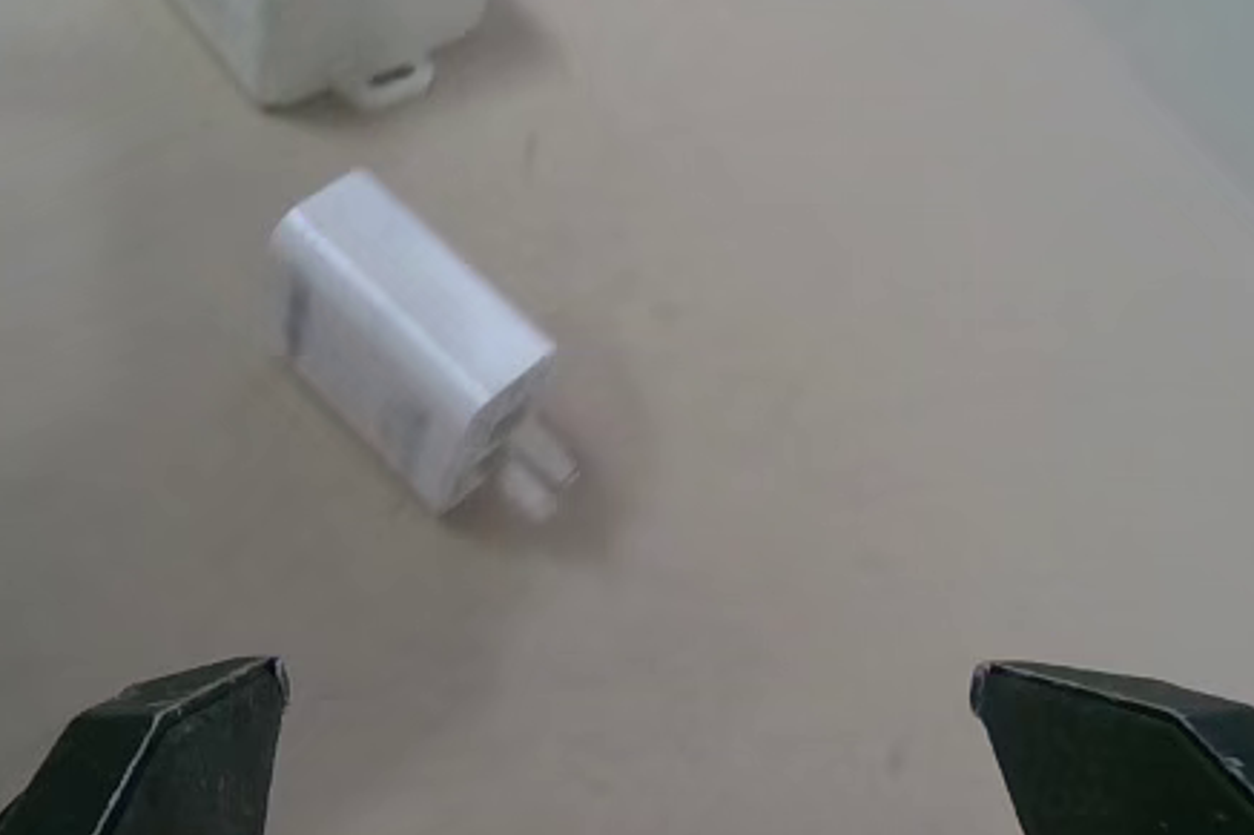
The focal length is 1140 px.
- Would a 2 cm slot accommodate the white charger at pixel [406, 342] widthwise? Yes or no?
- No.
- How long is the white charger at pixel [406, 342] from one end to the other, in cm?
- 7 cm.
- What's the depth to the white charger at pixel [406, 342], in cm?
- 19 cm.
